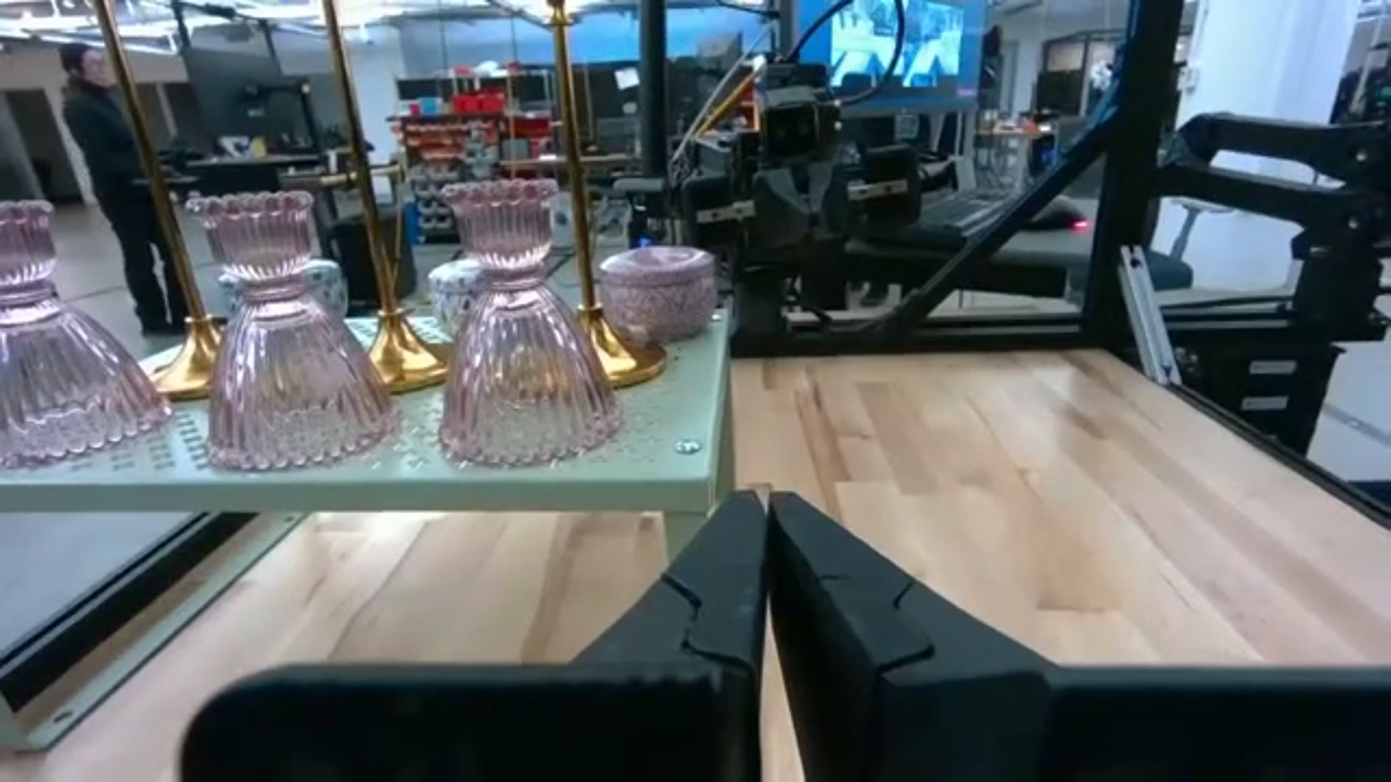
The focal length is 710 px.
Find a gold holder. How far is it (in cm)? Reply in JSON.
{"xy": [635, 366], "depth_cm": 30.0}
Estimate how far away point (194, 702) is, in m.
0.319
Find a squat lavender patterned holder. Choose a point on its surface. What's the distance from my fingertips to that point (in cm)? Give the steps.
Where the fingertips would meet: pixel (766, 520), depth ≈ 11.0 cm
Squat lavender patterned holder: pixel (301, 405), depth ≈ 24.6 cm
Ahead = object depth - fingertip depth = 24.6 - 11.0 = 13.6 cm
Right of the fingertips ≈ -15.1 cm
Down from the fingertips ≈ -1.6 cm
Distance = √(ahead² + right² + down²) = √(13.6² + (-15.1)² + (-1.6)²) = 20.4 cm
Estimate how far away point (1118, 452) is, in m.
0.464
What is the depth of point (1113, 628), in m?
0.326
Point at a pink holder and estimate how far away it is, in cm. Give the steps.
Pixel: (533, 413)
Edges: (530, 181), (530, 463)
Size in pixels = 463 - 181 = 282 px
Actual size ≈ 9.9 cm
Depth = focal length · actual size / size in pixels = 710 · 9.9 / 282 = 24.9 cm
